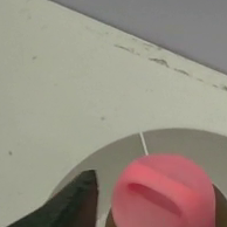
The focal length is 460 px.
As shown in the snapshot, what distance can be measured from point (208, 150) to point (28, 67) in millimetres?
239

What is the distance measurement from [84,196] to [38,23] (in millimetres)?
384

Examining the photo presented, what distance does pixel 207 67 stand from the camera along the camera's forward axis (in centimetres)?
41.6

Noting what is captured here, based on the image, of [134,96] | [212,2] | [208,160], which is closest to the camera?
[208,160]

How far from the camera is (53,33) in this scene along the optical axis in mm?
474

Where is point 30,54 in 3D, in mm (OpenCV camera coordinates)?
(-79, -57, 460)

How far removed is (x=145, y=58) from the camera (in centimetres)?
43.4

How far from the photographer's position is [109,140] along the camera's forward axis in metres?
0.384

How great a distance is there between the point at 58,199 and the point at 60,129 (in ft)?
0.917

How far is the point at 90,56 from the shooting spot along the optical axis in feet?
1.464

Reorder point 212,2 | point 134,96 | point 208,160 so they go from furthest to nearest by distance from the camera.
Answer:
point 134,96 > point 212,2 > point 208,160

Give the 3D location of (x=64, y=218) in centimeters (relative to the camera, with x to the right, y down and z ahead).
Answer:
(-1.1, 2.3, 10.5)

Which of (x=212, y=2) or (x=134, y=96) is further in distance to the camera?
(x=134, y=96)

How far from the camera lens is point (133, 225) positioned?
6.87 inches

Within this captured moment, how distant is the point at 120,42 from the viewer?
17.81 inches

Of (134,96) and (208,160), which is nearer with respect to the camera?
(208,160)

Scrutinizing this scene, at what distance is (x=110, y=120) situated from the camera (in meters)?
0.397

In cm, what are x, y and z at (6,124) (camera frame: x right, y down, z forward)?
(-9.1, 1.0, 41.0)

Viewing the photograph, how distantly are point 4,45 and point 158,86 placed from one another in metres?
0.166

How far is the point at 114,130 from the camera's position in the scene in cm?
38.9

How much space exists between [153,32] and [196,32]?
50 millimetres

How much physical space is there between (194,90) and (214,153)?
14.8cm
